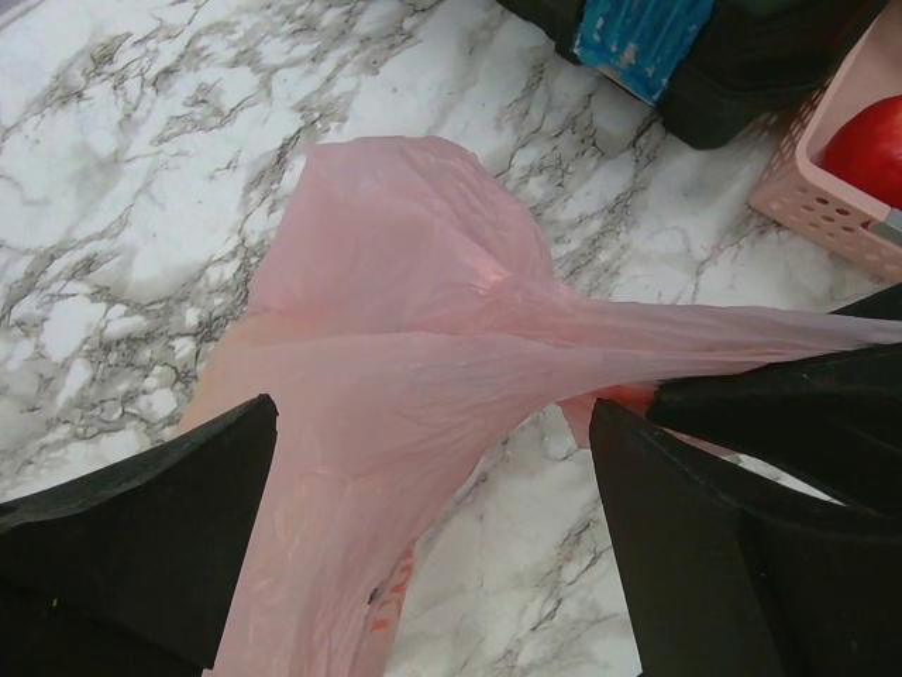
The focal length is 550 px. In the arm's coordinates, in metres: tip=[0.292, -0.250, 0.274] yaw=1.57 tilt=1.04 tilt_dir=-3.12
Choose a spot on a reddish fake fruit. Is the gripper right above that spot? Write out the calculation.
Reddish fake fruit: pixel (863, 154)
Going straight down, the gripper lands at: (460, 428)
Offset right in the picture ~ 0.260 m
Offset up in the picture ~ 0.169 m
Picture right, in the arm's axes = (cos(yaw), sin(yaw)) = (cos(1.57), sin(1.57)) = (0.001, 1.000)
Picture up, in the arm's axes = (-sin(yaw), cos(yaw)) = (-1.000, 0.001)
Move = offset right * picture right + offset up * picture up = 0.260 * (0.001, 1.000) + 0.169 * (-1.000, 0.001) = (-0.169, 0.260) m
Goal = tip + move = (0.292, -0.250) + (-0.169, 0.260) = (0.123, 0.010) m
Distance to move = sqrt((-0.169)**2 + 0.260**2) = 0.310 m
Lined up (within 0.02 m)? 0.310 >= 0.02, so no
